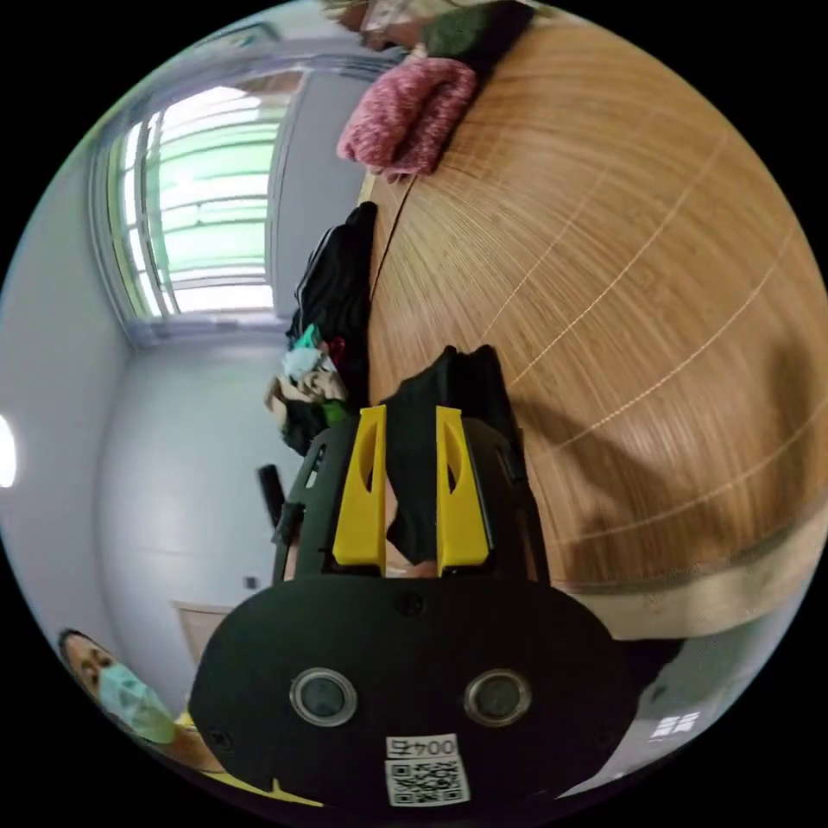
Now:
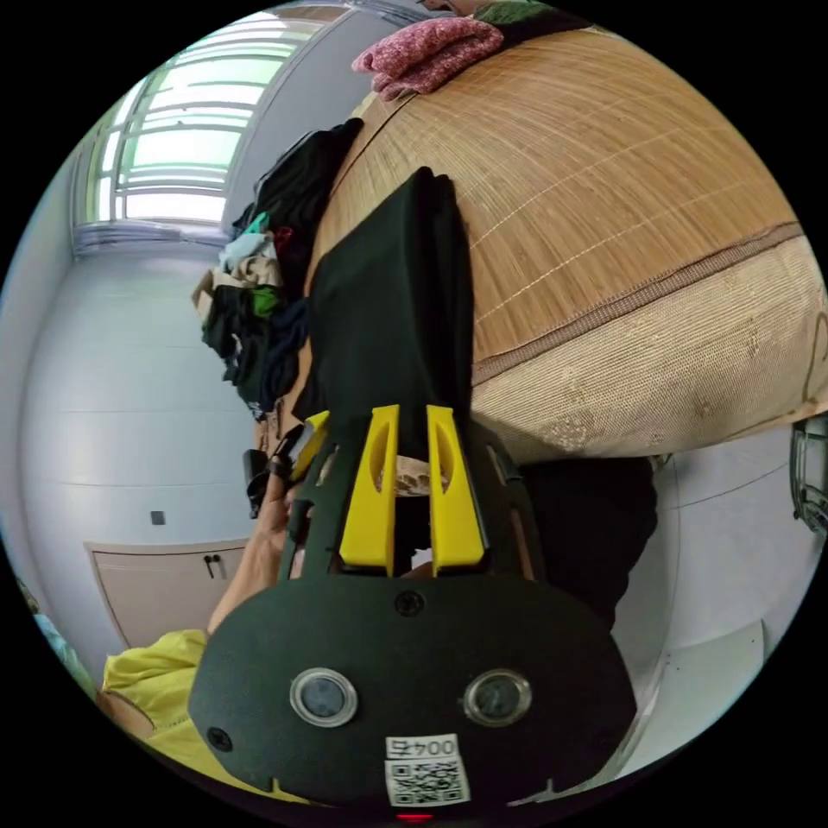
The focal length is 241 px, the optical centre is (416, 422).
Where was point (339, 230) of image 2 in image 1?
[390, 350]
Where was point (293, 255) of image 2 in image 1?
[352, 366]
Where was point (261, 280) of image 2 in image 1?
[327, 394]
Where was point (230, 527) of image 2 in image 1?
hidden
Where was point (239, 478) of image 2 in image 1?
hidden
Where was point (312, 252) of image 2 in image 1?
[369, 364]
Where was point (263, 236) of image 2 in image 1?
[319, 351]
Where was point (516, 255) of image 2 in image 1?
[566, 500]
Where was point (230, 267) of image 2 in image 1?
[295, 379]
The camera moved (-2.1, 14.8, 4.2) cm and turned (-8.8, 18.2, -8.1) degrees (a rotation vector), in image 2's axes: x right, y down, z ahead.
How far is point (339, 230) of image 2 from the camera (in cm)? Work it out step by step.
In image 1: (390, 350)
Lens distortion: too large to triangulate
Estimated depth ~ 38.2 cm
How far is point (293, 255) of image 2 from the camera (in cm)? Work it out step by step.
In image 1: (352, 366)
Lens distortion: too large to triangulate
Estimated depth ~ 50.1 cm
